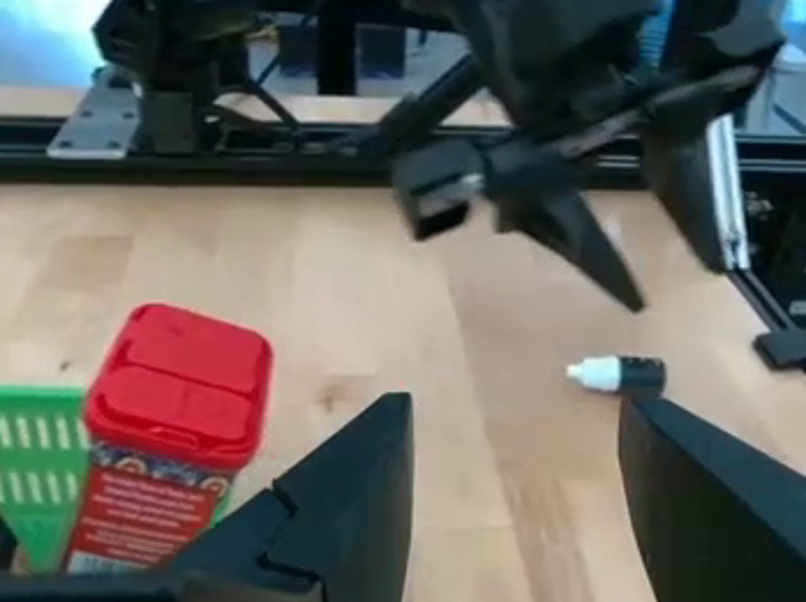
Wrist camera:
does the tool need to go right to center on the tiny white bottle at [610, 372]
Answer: yes
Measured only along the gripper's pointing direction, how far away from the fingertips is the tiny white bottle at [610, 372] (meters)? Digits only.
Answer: 0.241
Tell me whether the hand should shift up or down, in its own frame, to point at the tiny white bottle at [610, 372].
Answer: down
